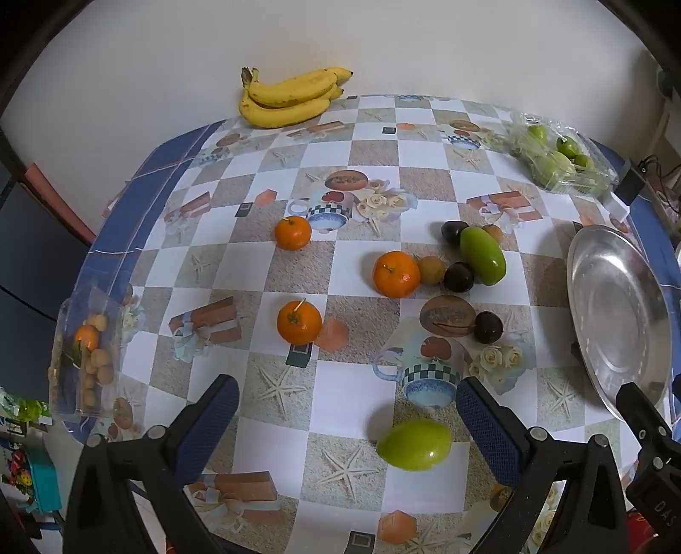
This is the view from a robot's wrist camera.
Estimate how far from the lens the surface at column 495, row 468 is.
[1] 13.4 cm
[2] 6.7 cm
[2]

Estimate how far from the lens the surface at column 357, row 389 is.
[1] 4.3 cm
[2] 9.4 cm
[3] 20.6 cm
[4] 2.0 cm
[3]

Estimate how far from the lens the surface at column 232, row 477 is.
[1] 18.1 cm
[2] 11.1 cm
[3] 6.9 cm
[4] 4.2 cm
[1]

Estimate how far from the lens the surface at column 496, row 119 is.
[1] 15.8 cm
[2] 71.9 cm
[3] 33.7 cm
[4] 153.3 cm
[3]

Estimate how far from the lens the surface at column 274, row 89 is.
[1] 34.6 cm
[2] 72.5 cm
[1]

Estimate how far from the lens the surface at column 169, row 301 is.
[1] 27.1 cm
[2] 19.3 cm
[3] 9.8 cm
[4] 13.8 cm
[1]

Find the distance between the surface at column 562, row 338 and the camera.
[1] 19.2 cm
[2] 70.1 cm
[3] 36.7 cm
[1]

